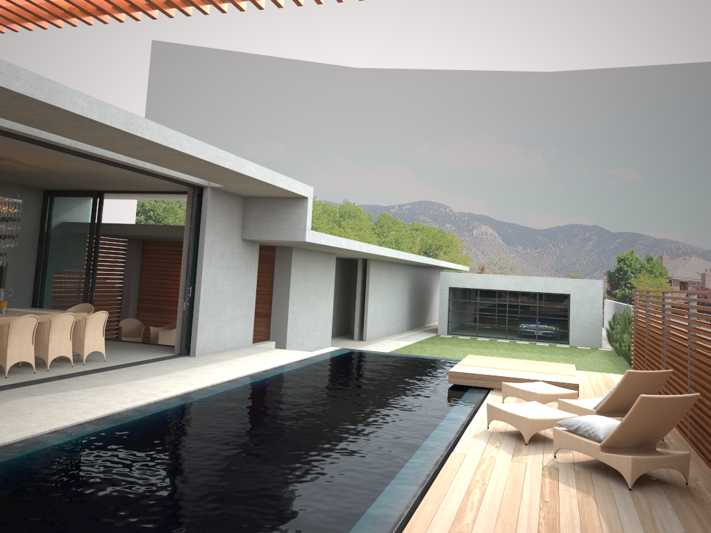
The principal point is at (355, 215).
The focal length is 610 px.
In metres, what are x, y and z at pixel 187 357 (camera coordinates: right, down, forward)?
(-3.14, 2.67, 11.48)

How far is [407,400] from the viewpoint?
8.63m

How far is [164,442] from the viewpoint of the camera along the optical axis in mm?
5924

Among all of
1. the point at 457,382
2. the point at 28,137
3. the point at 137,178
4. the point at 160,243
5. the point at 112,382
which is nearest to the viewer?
the point at 28,137

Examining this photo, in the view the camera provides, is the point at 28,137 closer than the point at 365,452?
No

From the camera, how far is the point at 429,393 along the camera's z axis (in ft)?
30.5

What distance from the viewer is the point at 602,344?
87.5 ft

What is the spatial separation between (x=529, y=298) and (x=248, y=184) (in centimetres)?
1828

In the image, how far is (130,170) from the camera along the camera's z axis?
10173 millimetres

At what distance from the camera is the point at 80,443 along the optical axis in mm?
5761

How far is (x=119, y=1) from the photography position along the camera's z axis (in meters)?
3.33

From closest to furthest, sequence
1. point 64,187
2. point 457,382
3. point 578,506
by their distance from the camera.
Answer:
point 578,506, point 457,382, point 64,187

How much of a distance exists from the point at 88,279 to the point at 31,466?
908cm

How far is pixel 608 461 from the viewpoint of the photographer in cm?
548

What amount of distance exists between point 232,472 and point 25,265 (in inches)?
421

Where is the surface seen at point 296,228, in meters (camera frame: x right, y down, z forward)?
(-1.24, 0.29, 12.82)

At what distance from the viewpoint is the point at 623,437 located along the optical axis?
5.52 metres

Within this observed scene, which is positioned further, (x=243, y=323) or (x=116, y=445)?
(x=243, y=323)

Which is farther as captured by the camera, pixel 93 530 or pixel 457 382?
pixel 457 382

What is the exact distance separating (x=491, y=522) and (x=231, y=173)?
23.6ft

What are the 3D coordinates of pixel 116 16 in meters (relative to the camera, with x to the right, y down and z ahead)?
(-1.35, -1.13, 3.48)

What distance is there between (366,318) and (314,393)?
13513 millimetres

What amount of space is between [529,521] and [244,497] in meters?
2.11
